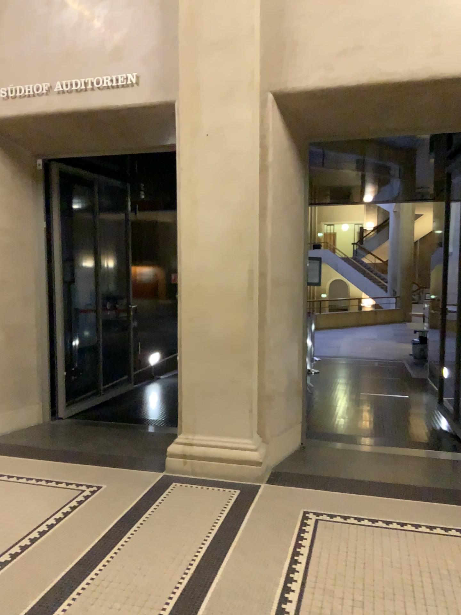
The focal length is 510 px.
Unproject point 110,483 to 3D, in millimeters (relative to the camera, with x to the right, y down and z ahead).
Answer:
(-815, 1245, 3514)

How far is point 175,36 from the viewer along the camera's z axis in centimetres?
380

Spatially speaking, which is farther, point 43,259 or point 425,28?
point 43,259

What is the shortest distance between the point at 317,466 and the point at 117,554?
169 cm

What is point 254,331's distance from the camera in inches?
144

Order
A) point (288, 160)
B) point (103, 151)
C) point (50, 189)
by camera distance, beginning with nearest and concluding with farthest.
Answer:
point (288, 160), point (103, 151), point (50, 189)

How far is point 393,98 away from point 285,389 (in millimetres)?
2253

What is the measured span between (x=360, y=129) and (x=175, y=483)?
2.91m

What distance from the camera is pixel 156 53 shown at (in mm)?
3863

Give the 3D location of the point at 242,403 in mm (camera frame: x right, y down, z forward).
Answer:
(92, 729, 3645)

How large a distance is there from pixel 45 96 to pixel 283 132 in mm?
1935

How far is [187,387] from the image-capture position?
378 cm

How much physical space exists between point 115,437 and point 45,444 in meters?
0.57

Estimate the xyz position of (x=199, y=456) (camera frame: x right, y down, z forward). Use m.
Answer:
(-0.22, 1.12, 3.70)

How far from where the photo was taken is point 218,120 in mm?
3574

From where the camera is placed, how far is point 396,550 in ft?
8.80

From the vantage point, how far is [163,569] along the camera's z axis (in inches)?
98.8

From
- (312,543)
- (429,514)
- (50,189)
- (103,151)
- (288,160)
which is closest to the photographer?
(312,543)

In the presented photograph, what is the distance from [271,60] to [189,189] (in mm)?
1073

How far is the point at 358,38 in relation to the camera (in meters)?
3.46

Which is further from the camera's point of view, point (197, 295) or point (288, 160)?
point (288, 160)

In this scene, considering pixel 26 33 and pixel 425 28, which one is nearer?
pixel 425 28

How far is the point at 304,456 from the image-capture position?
4.00 m
